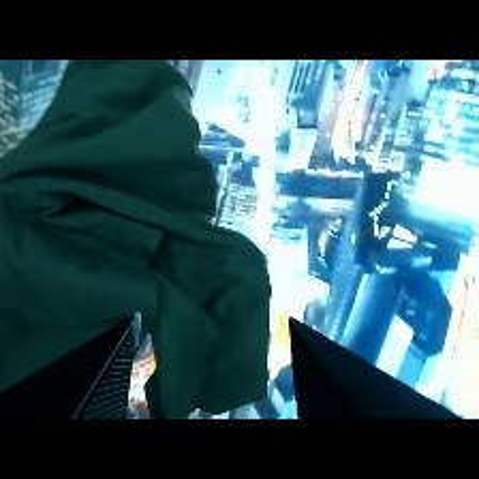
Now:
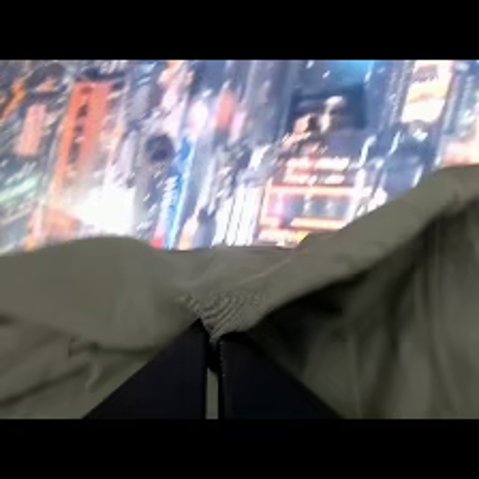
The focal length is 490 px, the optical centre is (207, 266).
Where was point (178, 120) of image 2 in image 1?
out of view
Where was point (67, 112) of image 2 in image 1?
out of view
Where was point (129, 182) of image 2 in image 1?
out of view
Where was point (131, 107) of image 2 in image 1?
out of view
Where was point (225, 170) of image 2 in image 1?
out of view
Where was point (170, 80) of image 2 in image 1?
out of view
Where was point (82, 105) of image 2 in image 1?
out of view
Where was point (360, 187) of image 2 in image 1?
out of view
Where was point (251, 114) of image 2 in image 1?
out of view
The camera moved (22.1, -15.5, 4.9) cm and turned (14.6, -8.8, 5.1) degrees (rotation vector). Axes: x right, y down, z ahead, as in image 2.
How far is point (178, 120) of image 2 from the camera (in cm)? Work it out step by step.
Same point in image 1: out of view, so can't triangulate
Estimated depth ≈ 41.5 cm
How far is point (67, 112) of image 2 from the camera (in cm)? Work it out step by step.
Same point in image 1: out of view, so can't triangulate
Estimated depth ≈ 50.2 cm
